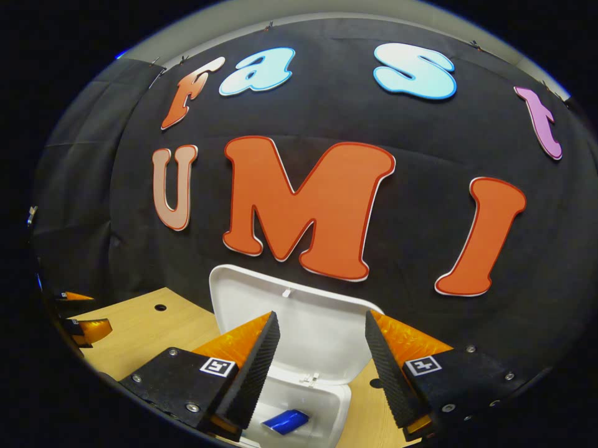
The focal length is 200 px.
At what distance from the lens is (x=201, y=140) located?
426 millimetres

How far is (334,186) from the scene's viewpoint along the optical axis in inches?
13.10

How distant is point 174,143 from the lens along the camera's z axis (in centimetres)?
47.3

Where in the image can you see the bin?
(327,404)

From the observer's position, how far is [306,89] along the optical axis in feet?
1.01

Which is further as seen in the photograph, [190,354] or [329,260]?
[329,260]

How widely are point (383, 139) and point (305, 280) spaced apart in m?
0.35

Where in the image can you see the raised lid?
(305,336)

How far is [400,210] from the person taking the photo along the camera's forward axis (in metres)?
0.30

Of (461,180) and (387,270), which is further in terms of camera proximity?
(387,270)

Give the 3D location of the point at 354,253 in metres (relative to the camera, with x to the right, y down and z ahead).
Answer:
(0.102, 0.062, 0.351)

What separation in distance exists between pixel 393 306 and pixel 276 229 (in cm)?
30.8

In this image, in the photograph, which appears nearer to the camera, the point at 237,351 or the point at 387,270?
the point at 237,351

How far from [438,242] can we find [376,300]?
7.21 inches

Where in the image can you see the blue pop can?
[286, 421]

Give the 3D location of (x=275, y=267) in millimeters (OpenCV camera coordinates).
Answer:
(-54, 109, 428)

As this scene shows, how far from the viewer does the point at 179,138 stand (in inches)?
18.08

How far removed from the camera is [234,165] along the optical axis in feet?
1.30

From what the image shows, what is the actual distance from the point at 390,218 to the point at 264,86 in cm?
41.1

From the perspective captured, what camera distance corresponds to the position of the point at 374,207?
0.32 metres
